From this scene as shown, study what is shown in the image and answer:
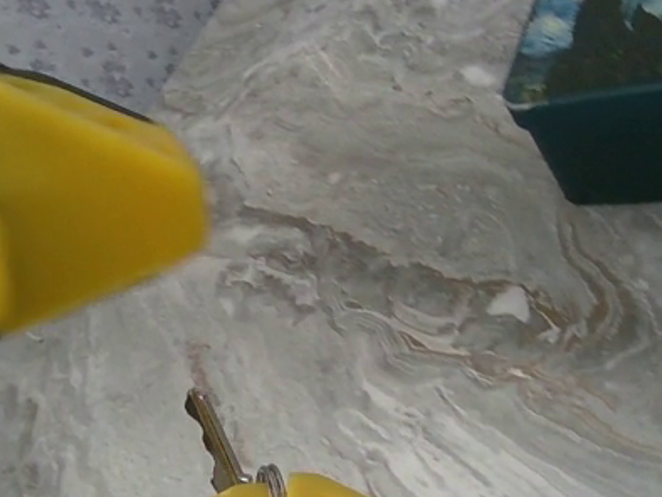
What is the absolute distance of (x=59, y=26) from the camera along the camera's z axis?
0.73 meters

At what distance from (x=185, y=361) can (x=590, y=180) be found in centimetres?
27.5

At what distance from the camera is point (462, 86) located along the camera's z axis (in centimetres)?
44.0

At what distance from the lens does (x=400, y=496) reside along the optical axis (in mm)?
298

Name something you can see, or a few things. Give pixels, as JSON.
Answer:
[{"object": "key", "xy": [215, 449]}]

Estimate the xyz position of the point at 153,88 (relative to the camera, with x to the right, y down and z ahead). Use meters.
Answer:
(-0.227, -0.205, 0.824)

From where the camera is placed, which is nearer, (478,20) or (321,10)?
(478,20)

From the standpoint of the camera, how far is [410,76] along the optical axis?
1.577 feet

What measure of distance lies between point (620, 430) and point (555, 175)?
123 millimetres

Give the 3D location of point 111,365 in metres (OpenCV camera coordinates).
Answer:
(-0.170, 0.090, 0.492)

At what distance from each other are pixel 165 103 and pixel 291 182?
0.992 feet

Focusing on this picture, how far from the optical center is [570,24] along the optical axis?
299 millimetres

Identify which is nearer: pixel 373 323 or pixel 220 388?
pixel 373 323

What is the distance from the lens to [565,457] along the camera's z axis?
269mm

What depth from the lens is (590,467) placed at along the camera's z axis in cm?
26.1

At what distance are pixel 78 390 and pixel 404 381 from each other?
291 mm

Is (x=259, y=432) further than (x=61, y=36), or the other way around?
(x=61, y=36)

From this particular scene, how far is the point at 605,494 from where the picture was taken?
9.95 inches
